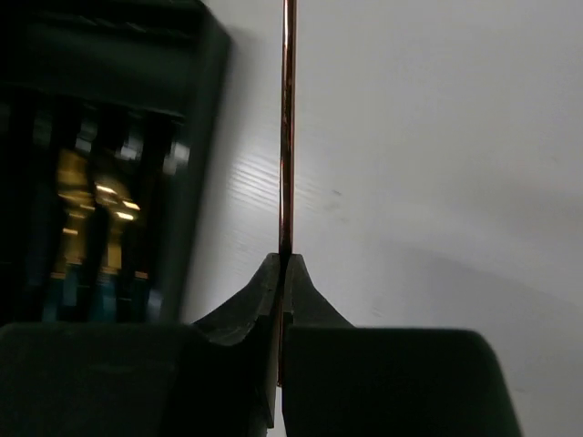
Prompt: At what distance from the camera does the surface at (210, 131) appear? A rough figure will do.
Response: roughly 29 centimeters

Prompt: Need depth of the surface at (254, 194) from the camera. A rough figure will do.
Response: roughly 29 centimeters

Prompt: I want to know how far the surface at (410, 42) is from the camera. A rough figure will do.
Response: roughly 26 centimeters

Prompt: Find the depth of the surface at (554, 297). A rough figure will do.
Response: roughly 25 centimeters

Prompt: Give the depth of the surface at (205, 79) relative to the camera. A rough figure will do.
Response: roughly 26 centimeters

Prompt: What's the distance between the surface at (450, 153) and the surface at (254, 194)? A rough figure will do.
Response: roughly 15 centimeters

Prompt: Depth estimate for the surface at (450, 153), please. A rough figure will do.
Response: roughly 26 centimeters

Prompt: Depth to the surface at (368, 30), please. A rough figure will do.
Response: roughly 27 centimeters

